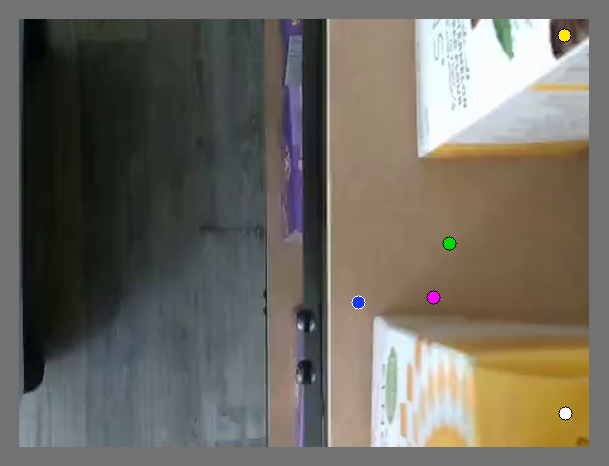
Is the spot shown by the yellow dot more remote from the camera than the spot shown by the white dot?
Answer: yes
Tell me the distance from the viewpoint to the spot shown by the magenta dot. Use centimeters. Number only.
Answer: 24.9
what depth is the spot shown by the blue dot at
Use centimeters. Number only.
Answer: 24.8
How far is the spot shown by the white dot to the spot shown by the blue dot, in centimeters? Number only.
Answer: 13.6
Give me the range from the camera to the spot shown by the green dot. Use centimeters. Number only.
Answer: 25.1
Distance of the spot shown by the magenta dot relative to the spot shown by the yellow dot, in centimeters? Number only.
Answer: 12.7
